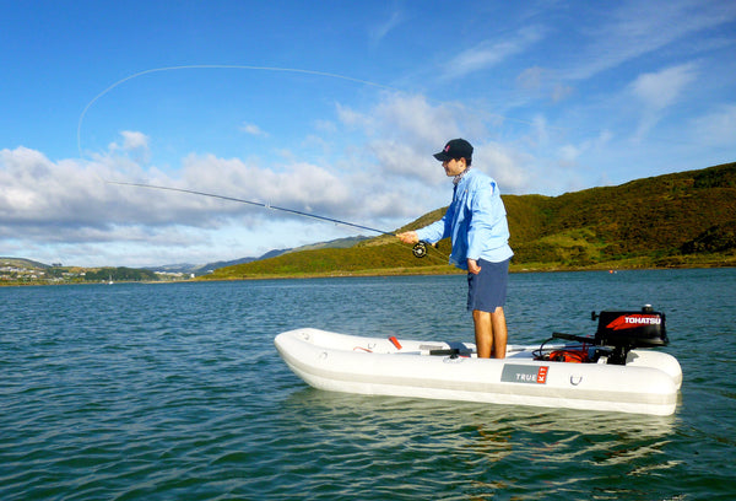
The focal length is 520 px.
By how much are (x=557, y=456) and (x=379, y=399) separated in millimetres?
3004

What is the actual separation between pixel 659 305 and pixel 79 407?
1009 inches

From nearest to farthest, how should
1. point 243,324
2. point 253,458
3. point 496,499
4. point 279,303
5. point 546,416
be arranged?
point 496,499 → point 253,458 → point 546,416 → point 243,324 → point 279,303

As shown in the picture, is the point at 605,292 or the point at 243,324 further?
the point at 605,292

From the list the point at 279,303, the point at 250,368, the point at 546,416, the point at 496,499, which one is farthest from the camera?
the point at 279,303

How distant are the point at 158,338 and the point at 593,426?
48.0 feet

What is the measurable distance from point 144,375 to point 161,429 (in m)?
4.28

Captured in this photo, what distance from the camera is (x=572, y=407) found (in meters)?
6.83

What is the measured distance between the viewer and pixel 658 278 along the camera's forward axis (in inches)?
2504

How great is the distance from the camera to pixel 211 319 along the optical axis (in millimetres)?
24594

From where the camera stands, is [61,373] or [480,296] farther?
[61,373]

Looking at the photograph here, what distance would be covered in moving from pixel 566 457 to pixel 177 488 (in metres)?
3.90

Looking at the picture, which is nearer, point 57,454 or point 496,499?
point 496,499

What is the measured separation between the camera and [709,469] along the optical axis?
16.3 feet

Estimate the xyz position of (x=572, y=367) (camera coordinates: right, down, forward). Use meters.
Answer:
(2.73, 1.56, 6.93)

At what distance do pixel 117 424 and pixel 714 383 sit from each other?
9141 millimetres

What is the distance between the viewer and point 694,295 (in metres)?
30.5

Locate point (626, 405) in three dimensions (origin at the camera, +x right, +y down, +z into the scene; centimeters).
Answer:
(324, 195, 652)

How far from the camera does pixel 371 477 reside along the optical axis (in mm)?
5062

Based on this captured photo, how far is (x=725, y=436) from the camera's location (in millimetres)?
5883

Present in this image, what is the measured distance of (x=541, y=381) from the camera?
6910 mm

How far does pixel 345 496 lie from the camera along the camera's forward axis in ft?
15.3

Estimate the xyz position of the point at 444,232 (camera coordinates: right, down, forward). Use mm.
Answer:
(1207, -280, 8180)
